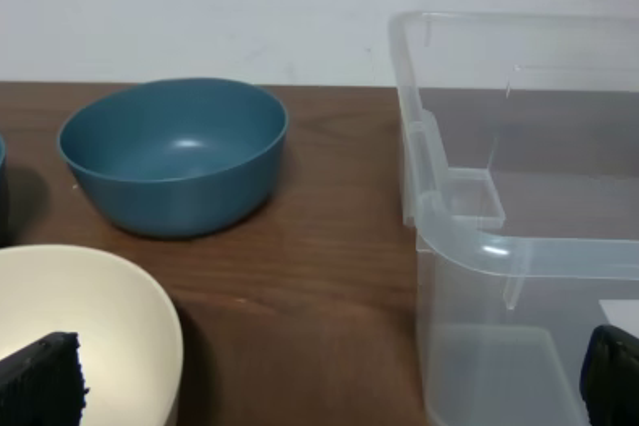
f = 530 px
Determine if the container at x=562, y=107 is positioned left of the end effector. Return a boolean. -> false
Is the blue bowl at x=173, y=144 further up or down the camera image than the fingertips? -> up
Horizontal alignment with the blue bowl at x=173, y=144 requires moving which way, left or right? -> left
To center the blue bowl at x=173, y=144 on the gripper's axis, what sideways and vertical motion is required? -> left by 5 inches / down by 4 inches
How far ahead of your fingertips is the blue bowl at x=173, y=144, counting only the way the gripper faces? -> 14 inches
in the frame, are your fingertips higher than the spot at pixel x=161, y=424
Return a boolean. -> true
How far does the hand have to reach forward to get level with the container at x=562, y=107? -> 12 inches
